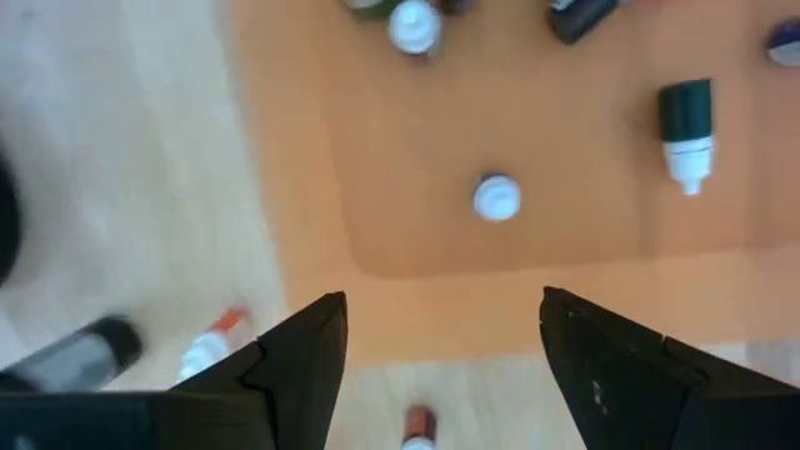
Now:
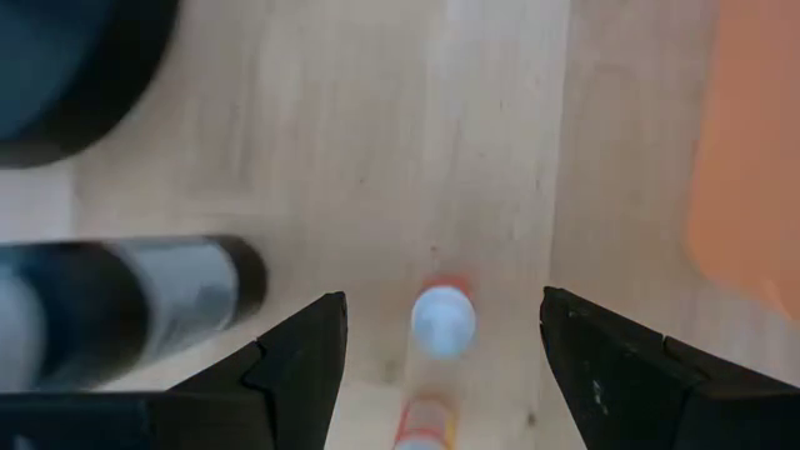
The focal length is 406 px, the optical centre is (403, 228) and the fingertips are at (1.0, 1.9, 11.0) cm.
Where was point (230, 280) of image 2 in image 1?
[106, 352]
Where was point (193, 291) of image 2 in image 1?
[76, 370]
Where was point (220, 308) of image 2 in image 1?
[102, 371]
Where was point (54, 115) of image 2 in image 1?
out of view
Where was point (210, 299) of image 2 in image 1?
[92, 369]
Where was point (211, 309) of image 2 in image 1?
[95, 374]
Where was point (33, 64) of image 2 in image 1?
out of view
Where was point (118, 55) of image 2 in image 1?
out of view
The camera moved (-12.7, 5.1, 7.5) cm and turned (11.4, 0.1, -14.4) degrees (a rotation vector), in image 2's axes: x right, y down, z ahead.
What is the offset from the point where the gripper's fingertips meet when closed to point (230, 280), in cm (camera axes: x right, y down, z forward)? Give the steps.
Match in image 1: (106, 352)
Lens distortion: small
Corrected for the turn = (106, 352) rotated by (-11.4, -0.1, 14.4) degrees = (52, 360)
Disparity in x = 52 - 230 = -178 px
Pixels from centre = 52 - 403 = -351 px
Depth = (focal length × move right - pixels from centre × move ahead) / disparity = (406 × (-12.7) - (-351) × 7.5) / (-178) = (-5156.2 - (-2632.5)) / (-178) = -2523.7 / (-178) = 14.2 cm
Right of the camera = (x - centre x) × depth / focal length = (230 - 403) × 14.2 / 406 = -6.1 cm
Down from the camera = (y - centre y) × depth / focal length = (280 - 228) × 14.2 / 406 = 1.8 cm
From the fingertips = (right, down, depth) - fingertips = (-6.1, 1.8, 14.2) - (1.0, 1.9, 11.0) = (-7.1, -0.1, 3.2) cm
Is that point where the fingertips would close? no
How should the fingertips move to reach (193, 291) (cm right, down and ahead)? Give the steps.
Match in image 1: (76, 370)
Lens distortion: small
Corrected for the turn = (76, 370) rotated by (-11.4, -0.1, 14.4) degrees = (13, 371)
Disparity in x = 13 - 193 = -180 px
Pixels from centre = 13 - 403 = -390 px
Depth = (focal length × move right - pixels from centre × move ahead) / disparity = (406 × (-12.7) - (-390) × 7.5) / (-180) = (-5156.2 - (-2925)) / (-180) = -2231.2 / (-180) = 12.4 cm
Right of the camera = (x - centre x) × depth / focal length = (193 - 403) × 12.4 / 406 = -6.4 cm
Down from the camera = (y - centre y) × depth / focal length = (291 - 228) × 12.4 / 406 = 1.9 cm
From the fingertips = (right, down, depth) - fingertips = (-6.4, 1.9, 12.4) - (1.0, 1.9, 11.0) = (-7.4, 0.0, 1.4) cm
Is that point where the fingertips would close? no
